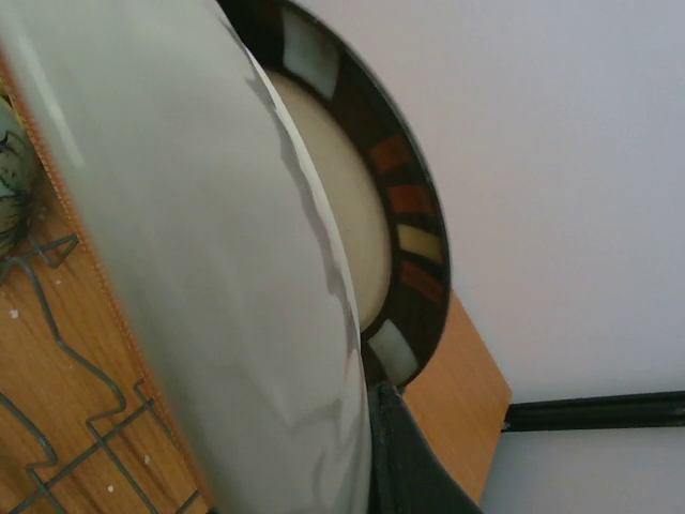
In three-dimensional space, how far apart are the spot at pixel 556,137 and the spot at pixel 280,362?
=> 47.1 cm.
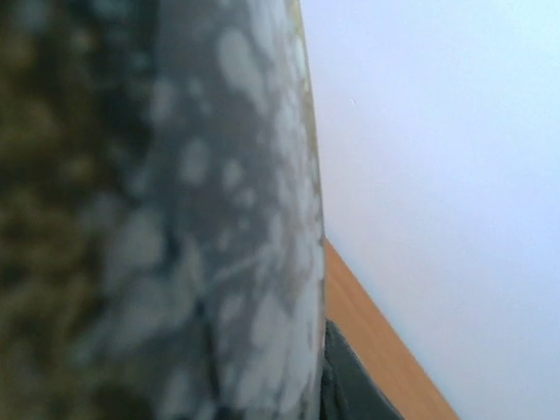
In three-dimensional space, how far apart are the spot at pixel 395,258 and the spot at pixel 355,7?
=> 38.8 cm.
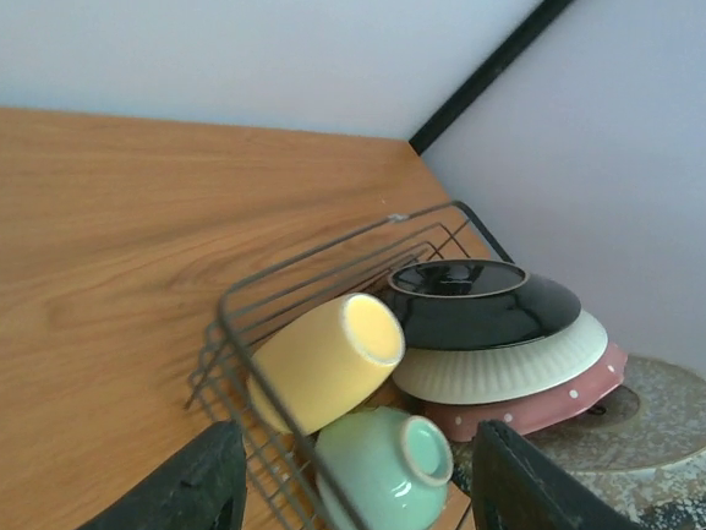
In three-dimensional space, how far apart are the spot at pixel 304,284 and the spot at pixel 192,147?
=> 19.2 cm.
